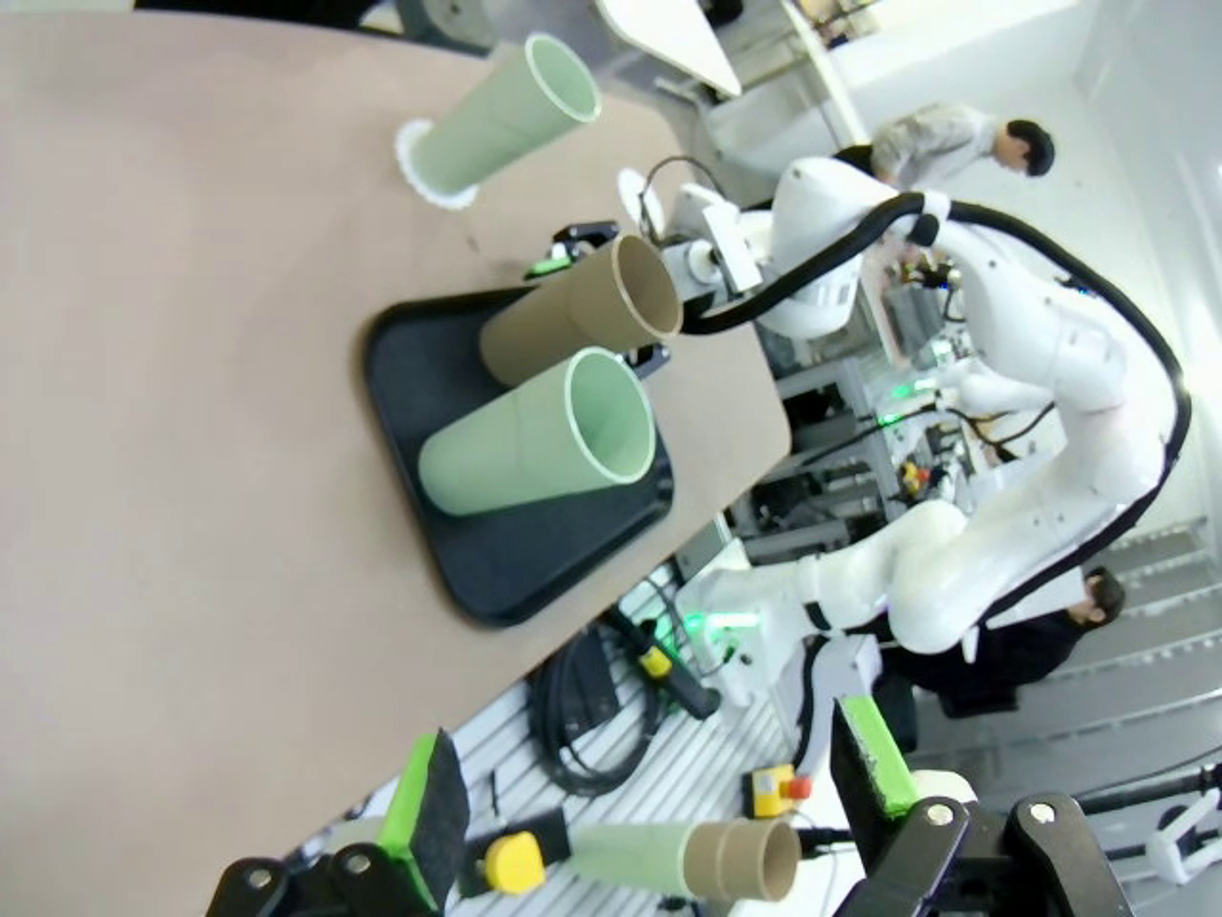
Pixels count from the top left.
Tell me the width of the cup located at <537, 444> in the real world.
A: 1.9 inches B: 1.2 inches C: 4.4 inches D: 2.9 inches
-> D
Estimate how far from the lens the cup located at <537, 444> is.
A: 16.2 inches B: 7.8 inches C: 33.4 inches
-> A
Depth to the tray, please.
A: 94.5 inches B: 197.8 inches C: 45.2 inches D: 21.6 inches
-> D
Estimate the camera's range to the white coaster located at <409, 134>.
A: 13.0 inches B: 22.3 inches
-> B
